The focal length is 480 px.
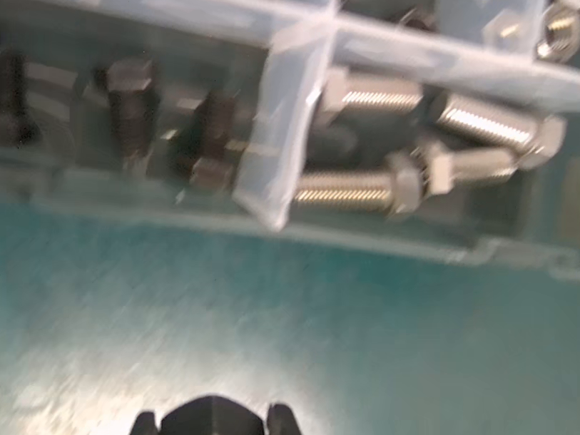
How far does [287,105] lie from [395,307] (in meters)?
0.117

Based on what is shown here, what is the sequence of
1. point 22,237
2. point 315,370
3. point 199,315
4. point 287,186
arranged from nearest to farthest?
point 287,186 < point 22,237 < point 199,315 < point 315,370

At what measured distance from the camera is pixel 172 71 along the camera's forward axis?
7.04 inches

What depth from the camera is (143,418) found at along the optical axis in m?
0.090

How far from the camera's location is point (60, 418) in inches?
7.38

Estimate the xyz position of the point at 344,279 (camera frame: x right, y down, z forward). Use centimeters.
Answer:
(2.2, 2.5, 22.5)

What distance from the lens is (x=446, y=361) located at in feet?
0.829

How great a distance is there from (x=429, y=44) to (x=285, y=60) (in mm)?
47

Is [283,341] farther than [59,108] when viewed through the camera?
Yes

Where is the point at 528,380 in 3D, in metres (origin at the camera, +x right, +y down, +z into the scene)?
(0.115, 0.074, 0.272)

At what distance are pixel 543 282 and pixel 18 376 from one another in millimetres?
246

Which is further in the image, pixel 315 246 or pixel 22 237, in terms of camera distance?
pixel 315 246

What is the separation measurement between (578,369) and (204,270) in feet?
0.670

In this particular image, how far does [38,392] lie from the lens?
0.183 meters

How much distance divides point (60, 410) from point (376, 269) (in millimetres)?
146

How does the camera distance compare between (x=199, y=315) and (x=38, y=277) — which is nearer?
(x=38, y=277)

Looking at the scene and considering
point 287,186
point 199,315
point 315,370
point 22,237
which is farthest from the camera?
point 315,370

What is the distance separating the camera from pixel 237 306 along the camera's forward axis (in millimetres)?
209

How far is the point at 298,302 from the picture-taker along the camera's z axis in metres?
0.219

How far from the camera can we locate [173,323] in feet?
0.653

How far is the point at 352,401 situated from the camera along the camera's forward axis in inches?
9.32

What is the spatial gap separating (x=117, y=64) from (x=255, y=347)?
0.411ft

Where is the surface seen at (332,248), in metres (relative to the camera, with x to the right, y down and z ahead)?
(0.017, 0.012, 0.221)
